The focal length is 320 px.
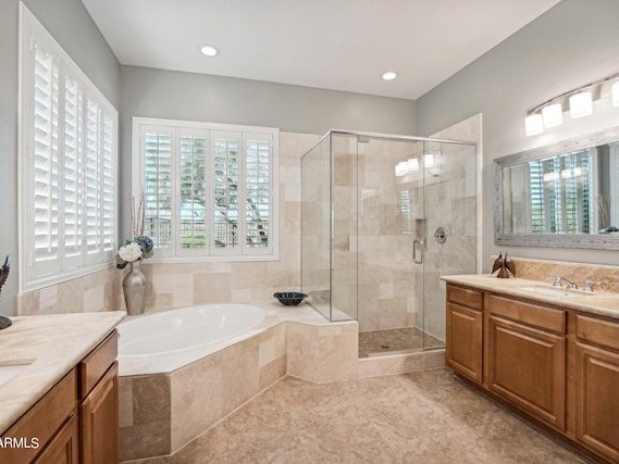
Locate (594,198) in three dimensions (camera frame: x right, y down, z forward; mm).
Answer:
(1874, -222, 2114)

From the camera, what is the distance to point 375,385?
2641 mm

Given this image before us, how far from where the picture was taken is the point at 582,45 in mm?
2196

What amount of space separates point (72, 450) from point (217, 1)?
2634mm

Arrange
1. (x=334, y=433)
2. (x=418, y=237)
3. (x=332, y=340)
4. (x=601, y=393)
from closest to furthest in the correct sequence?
1. (x=601, y=393)
2. (x=334, y=433)
3. (x=332, y=340)
4. (x=418, y=237)

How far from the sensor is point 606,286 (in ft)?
6.61

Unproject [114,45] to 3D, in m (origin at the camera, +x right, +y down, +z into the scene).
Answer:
(-1.71, -1.64, 2.81)

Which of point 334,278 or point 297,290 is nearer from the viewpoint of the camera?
point 334,278

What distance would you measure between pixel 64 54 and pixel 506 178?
3398mm

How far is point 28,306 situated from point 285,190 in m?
2.36

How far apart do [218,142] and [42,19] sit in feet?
5.44

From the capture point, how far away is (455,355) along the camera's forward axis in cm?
266

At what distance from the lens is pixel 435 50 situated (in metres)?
2.91

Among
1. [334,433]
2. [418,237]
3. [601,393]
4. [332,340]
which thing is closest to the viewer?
[601,393]

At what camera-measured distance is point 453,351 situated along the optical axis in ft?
8.83

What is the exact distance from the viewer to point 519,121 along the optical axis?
8.75 ft

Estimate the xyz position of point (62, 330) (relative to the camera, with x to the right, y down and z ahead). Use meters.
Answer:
(-0.93, 0.37, 1.21)

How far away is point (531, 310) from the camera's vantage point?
1.98m

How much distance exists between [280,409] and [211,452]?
22.4 inches

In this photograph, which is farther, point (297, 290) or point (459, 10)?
point (297, 290)

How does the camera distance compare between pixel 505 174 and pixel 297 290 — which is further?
pixel 297 290

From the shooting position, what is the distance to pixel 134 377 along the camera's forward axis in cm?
174

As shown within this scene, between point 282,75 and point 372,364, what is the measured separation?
298 centimetres
